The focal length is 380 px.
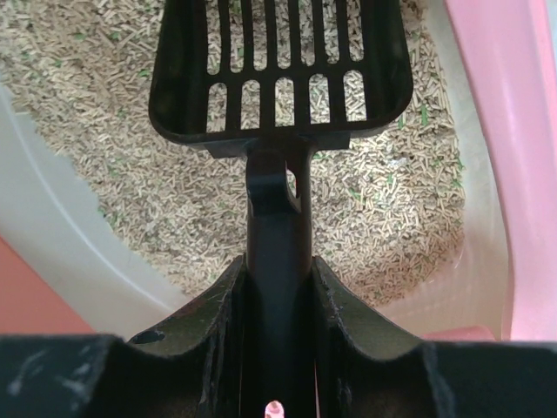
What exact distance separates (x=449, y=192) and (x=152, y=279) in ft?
0.753

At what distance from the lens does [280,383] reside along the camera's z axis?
11.4 centimetres

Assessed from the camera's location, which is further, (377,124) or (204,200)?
(204,200)

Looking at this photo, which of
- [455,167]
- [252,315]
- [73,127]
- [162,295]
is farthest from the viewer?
[162,295]

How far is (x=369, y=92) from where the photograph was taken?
0.149 m

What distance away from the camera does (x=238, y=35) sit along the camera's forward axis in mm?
173

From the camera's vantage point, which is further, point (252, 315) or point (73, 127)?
point (73, 127)

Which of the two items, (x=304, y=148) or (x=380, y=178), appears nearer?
(x=304, y=148)

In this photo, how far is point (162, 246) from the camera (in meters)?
0.282

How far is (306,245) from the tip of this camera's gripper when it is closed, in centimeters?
2.5

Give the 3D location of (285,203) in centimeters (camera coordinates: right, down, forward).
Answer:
(0.3, -0.2, 12.3)

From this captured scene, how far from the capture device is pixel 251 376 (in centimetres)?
11.5

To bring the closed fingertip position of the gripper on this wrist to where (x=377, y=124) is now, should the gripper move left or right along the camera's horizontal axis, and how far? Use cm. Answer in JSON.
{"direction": "right", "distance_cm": 3.4}

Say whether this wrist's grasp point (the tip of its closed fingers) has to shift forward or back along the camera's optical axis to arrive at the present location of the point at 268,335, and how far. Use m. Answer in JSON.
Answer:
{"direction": "back", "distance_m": 0.032}

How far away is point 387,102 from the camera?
0.145 metres

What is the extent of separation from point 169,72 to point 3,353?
0.140 meters

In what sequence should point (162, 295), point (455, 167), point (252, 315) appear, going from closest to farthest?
point (252, 315) < point (455, 167) < point (162, 295)

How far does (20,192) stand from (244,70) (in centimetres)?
17.2

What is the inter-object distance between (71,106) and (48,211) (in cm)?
6.9

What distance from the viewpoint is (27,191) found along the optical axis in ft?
0.784

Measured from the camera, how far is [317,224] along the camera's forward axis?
0.825 ft

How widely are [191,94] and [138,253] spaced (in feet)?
0.550

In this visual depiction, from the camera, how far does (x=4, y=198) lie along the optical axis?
22.6 centimetres

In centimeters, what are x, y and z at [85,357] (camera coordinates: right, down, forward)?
(-1.7, 1.3, 3.3)

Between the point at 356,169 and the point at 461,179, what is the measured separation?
0.066 metres

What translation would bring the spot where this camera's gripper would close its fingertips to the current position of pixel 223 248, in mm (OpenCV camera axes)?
(-41, 7, 125)

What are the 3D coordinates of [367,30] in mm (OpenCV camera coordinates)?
(37, -74, 156)
